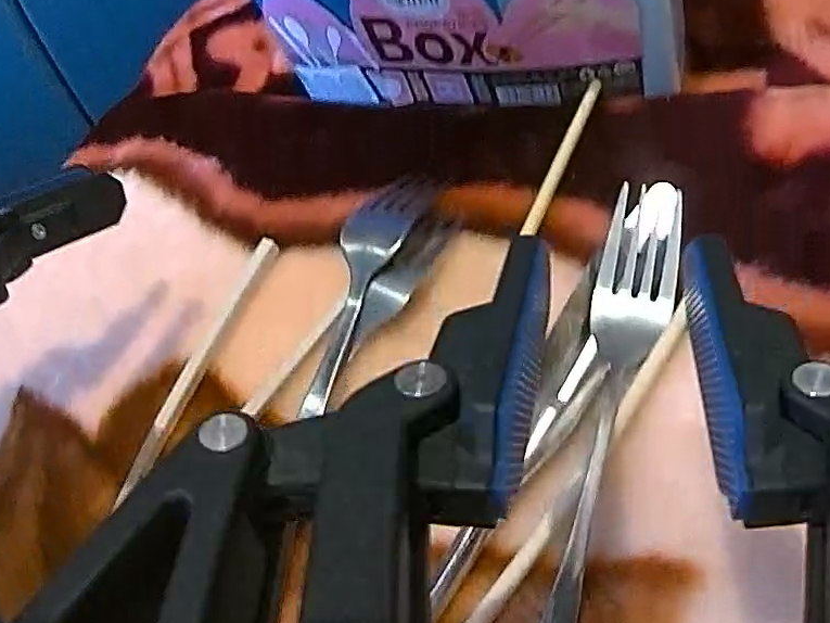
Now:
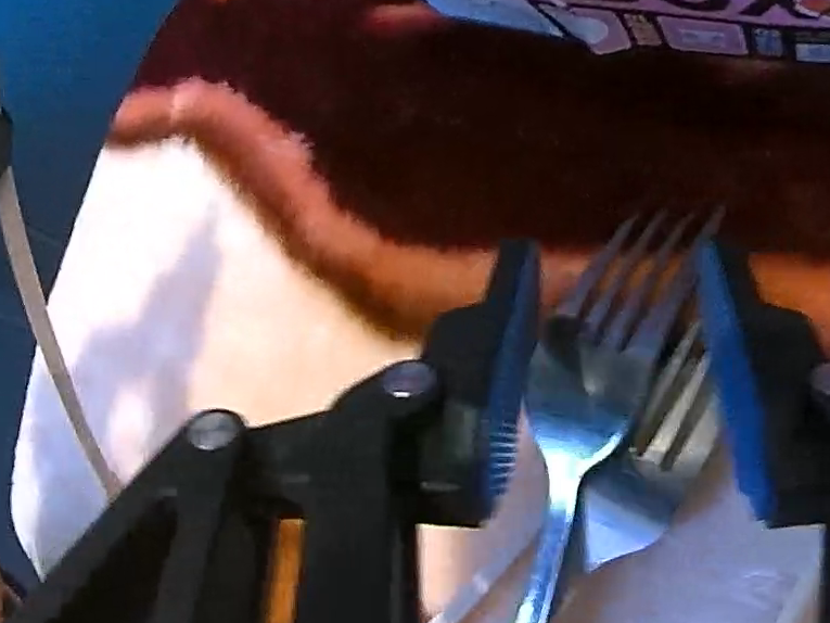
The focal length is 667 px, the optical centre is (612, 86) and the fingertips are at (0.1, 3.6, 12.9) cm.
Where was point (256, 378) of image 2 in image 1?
[167, 288]
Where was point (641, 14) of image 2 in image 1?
[415, 72]
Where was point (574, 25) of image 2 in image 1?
[383, 86]
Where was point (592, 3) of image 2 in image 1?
[392, 65]
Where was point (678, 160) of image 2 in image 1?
[431, 150]
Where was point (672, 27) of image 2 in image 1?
[432, 82]
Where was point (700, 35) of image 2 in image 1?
[446, 87]
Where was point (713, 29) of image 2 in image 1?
[451, 81]
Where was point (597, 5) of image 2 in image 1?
[394, 67]
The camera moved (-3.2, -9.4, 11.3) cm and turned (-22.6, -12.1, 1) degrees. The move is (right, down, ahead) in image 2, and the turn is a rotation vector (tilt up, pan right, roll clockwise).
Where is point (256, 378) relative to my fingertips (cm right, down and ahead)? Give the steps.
In image 1: (167, 288)
Lens distortion: noticeable, but triangulation still works here
Corrected for the turn = (167, 288) rotated by (22.6, 12.1, -1) degrees = (361, 17)
Shift in y = 17 - 378 = -361 px
Pixels from centre = 17 - 86 = -69 px
Depth = (focal length × move down - pixels from centre × move ahead) / shift = (667 × (-9.4) - (-69) × 11.3) / (-361) = (-6269.8 - (-779.7)) / (-361) = -5490.1 / (-361) = 15.2 cm
Right of the camera ≈ -9.8 cm
Down from the camera ≈ 8.1 cm
From the fingertips = (right, down, depth) - fingertips = (-9.8, 8.1, 15.2) - (0.1, 3.6, 12.9) = (-9.9, 4.5, 2.3) cm
If I closed now, would that point be between the fingertips? no
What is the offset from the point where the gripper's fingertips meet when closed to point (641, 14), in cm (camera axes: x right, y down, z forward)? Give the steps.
In image 1: (415, 72)
Lens distortion: small
Corrected for the turn = (415, 72) rotated by (22.6, 12.1, -1) degrees = (550, -200)
Shift in y = -200 - 14 = -214 px
Pixels from centre = -200 - 86 = -286 px
Depth = (focal length × move down - pixels from centre × move ahead) / shift = (667 × (-9.4) - (-286) × 11.3) / (-214) = (-6269.8 - (-3231.8)) / (-214) = -3038 / (-214) = 14.2 cm
Right of the camera = (x - centre x) × depth / focal length = (641 - 612) × 14.2 / 667 = 0.6 cm
Down from the camera = (y - centre y) × depth / focal length = (14 - 86) × 14.2 / 667 = -1.5 cm
From the fingertips = (right, down, depth) - fingertips = (0.6, -1.5, 14.2) - (0.1, 3.6, 12.9) = (0.5, -5.1, 1.3) cm
If I closed now, would that point be between the fingertips? no
